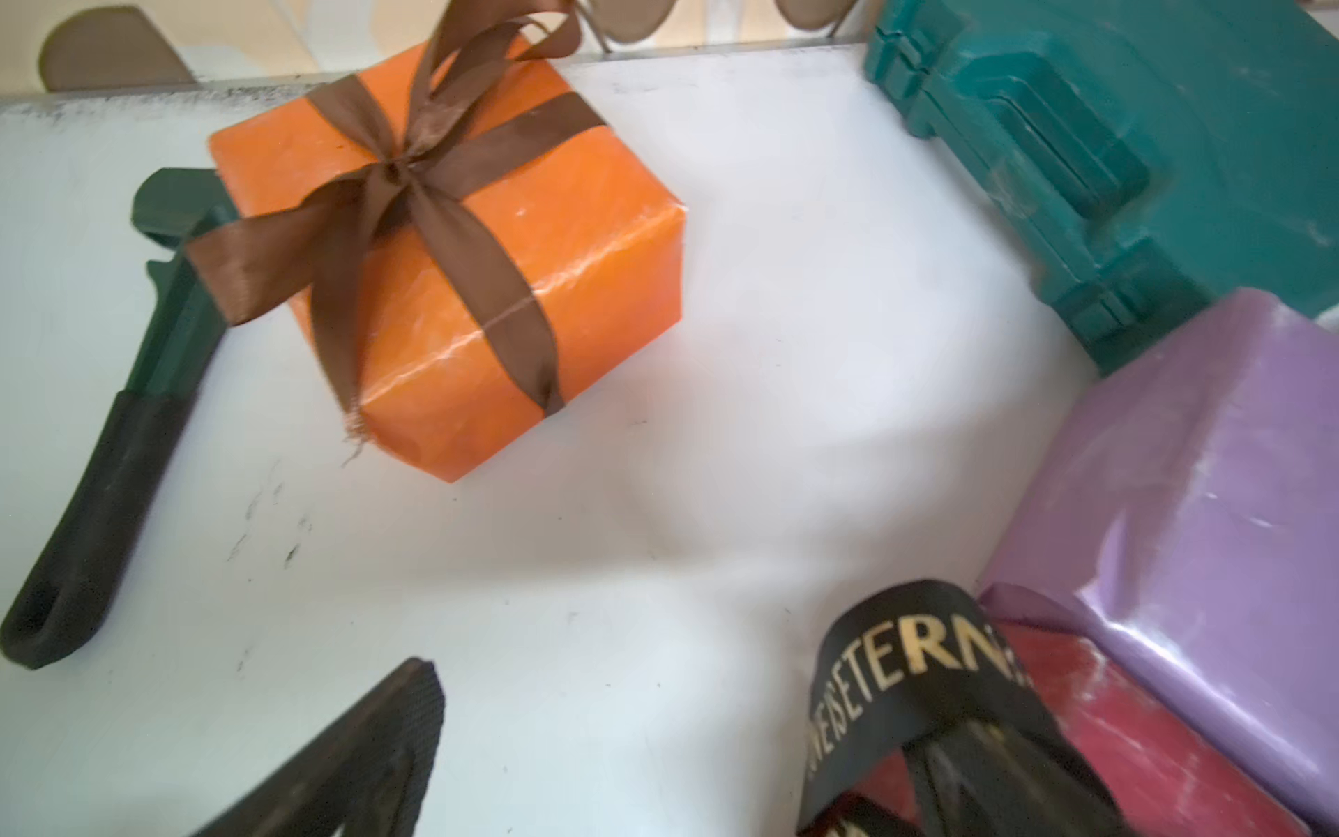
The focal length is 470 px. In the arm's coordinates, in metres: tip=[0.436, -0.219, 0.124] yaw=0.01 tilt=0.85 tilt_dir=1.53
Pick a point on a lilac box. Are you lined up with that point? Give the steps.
Lilac box: pixel (1169, 550)
Where the gripper would land if it went straight down: (652, 648)
Offset right in the picture ≈ 0.147 m
Offset up in the picture ≈ 0.029 m
Picture right, in the arm's axes = (cos(yaw), sin(yaw)) = (cos(0.01), sin(0.01)) = (1.000, 0.010)
Picture up, in the arm's axes = (-sin(yaw), cos(yaw)) = (-0.010, 1.000)
Move = offset right × picture right + offset up × picture up = 0.147 × (1.000, 0.010) + 0.029 × (-0.010, 1.000) = (0.147, 0.030) m
New position = tip + move = (0.436, -0.219) + (0.147, 0.030) = (0.583, -0.189) m
Length of the move = √(0.147² + 0.030²) = 0.150 m
Lined up (within 0.02 m)? 0.150 ≥ 0.02, so no
